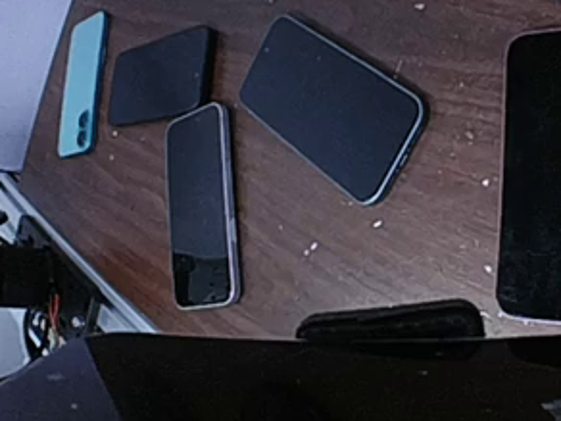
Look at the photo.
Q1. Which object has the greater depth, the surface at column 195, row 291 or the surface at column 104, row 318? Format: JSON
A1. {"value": "surface at column 104, row 318"}

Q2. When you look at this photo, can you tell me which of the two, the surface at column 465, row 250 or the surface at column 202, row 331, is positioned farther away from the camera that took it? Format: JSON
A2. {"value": "surface at column 202, row 331"}

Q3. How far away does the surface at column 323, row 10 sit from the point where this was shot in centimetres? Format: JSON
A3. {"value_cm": 42.4}

